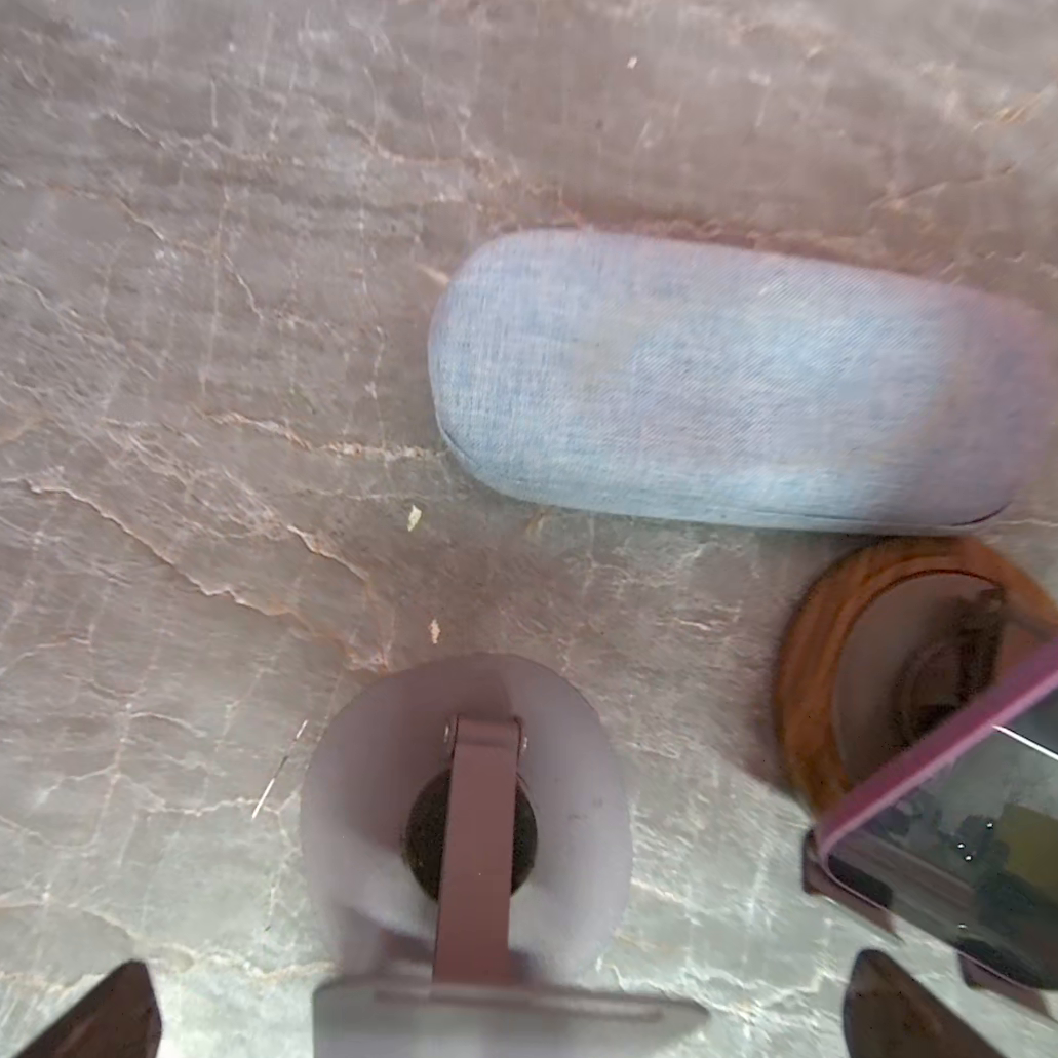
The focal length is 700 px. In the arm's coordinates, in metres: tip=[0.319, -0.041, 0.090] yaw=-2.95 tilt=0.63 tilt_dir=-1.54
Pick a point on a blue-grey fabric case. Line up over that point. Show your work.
Blue-grey fabric case: pixel (663, 380)
Spot straight below the gripper: (465, 895)
Gap right in the picture ≈ 0.047 m
Gap up in the picture ≈ 0.110 m
Picture right, in the arm's axes = (cos(yaw), sin(yaw)) = (cos(-2.95), sin(-2.95)) = (-0.982, -0.190)
Picture up, in the arm's axes = (-sin(yaw), cos(yaw)) = (0.190, -0.982)
Move = gap right × picture right + gap up × picture up = 0.047 × (-0.982, -0.190) + 0.110 × (0.190, -0.982) = (-0.025, -0.117) m
New position = tip + move = (0.319, -0.041) + (-0.025, -0.117) = (0.294, -0.158) m
Length of the move = √((-0.025)² + (-0.117)²) = 0.120 m
Lined up already (within 0.02 m)? 0.120 ≥ 0.02, so no
